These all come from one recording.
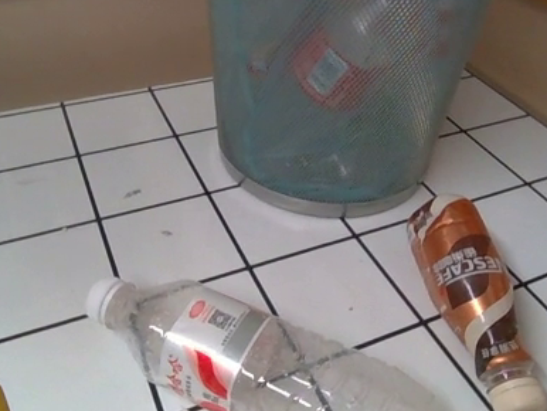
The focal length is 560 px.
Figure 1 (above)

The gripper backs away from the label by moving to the right.
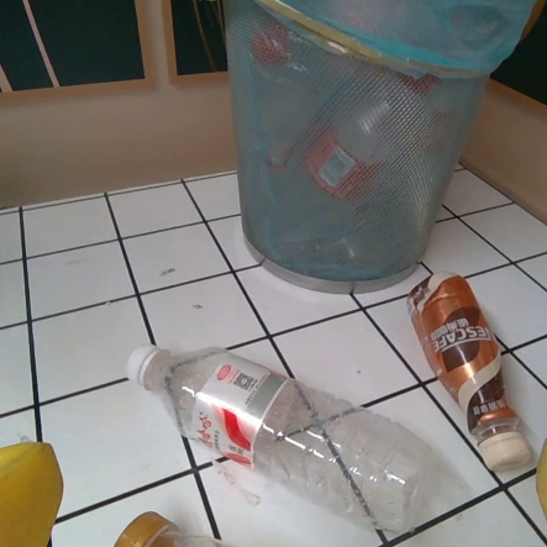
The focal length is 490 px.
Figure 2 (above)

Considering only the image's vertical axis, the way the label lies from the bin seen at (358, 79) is down.
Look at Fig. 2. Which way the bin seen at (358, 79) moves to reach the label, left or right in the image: left.
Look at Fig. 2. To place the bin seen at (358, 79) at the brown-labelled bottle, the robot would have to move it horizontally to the right in the image.
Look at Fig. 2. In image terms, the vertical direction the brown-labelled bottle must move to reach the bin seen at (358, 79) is up.
